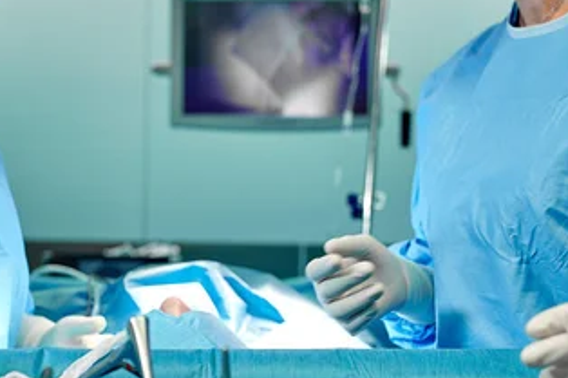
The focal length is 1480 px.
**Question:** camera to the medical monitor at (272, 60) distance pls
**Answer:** It's about 3.066 metres away.

